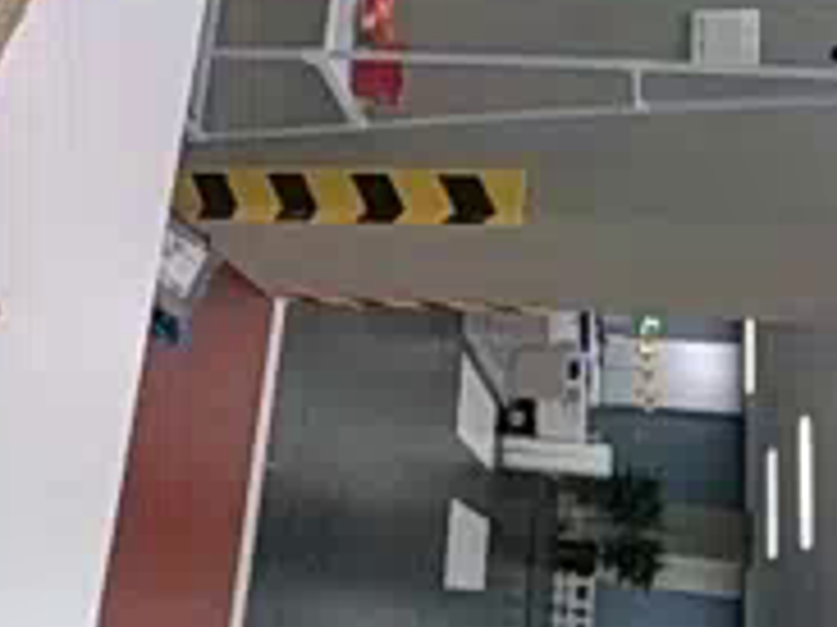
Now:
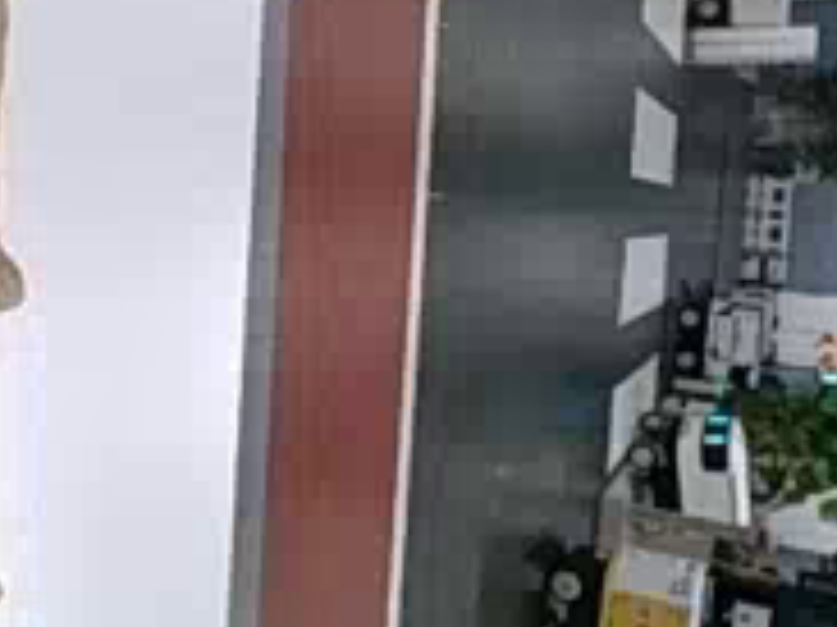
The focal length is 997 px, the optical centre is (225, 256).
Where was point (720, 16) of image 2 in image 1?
[526, 425]
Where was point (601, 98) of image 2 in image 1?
[418, 512]
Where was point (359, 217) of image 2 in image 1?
out of view
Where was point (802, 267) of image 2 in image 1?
out of view
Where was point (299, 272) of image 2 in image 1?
out of view
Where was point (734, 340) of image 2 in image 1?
out of view
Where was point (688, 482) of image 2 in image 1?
out of view
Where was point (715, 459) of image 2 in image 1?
out of view
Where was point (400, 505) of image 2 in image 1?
out of view
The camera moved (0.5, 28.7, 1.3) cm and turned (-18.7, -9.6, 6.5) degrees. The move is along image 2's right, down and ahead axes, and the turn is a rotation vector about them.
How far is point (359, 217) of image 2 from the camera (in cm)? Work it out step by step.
In image 1: out of view, so can't triangulate
Estimated depth ≈ 272.6 cm
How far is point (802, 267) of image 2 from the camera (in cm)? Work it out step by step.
In image 1: out of view, so can't triangulate
Estimated depth ≈ 1285.0 cm
